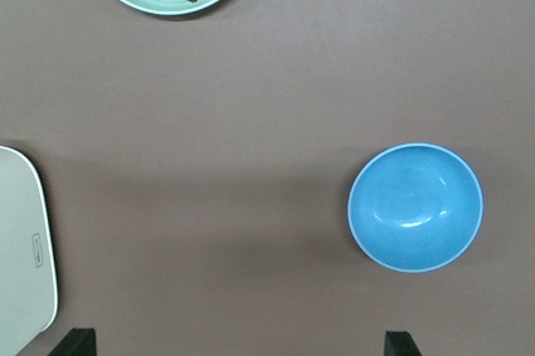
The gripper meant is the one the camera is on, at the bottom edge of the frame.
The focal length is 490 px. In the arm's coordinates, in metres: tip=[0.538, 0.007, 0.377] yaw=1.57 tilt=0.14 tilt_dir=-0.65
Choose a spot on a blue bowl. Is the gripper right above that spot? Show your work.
Blue bowl: pixel (417, 206)
Where the gripper would land: (292, 146)
Offset right in the picture ~ 0.136 m
Offset up in the picture ~ -0.066 m
Picture right, in the arm's axes = (cos(yaw), sin(yaw)) = (cos(1.57), sin(1.57)) = (0.001, 1.000)
Picture up, in the arm's axes = (-sin(yaw), cos(yaw)) = (-1.000, 0.001)
Move = offset right * picture right + offset up * picture up = 0.136 * (0.001, 1.000) + (-0.066) * (-1.000, 0.001) = (0.066, 0.136) m
Target = tip + move = (0.538, 0.007) + (0.066, 0.136) = (0.604, 0.143) m
Distance to move = sqrt(0.066**2 + 0.136**2) = 0.151 m
Lined up (within 0.02 m)? 0.151 >= 0.02, so no
